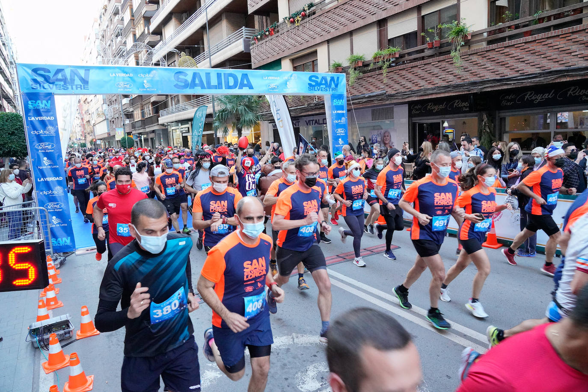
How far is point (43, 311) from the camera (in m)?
5.23
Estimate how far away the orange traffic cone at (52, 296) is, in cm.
616.0
